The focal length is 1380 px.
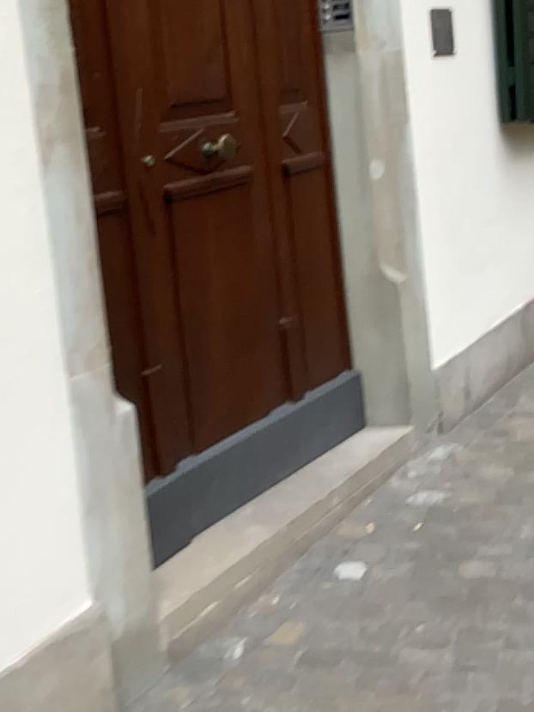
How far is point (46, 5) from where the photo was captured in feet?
8.04

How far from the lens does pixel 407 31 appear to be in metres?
3.93

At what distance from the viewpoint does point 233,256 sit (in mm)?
3435

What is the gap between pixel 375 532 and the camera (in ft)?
11.0

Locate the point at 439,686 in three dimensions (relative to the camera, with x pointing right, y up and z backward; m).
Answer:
(0.32, -0.60, -2.62)

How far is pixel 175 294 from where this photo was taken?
3.18 meters

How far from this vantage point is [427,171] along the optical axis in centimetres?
402

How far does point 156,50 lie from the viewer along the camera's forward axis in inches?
122

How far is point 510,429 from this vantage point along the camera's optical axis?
4.07 m

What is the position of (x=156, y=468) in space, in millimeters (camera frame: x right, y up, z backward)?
(-236, -238, -3040)

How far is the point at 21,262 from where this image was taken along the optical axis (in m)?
2.42
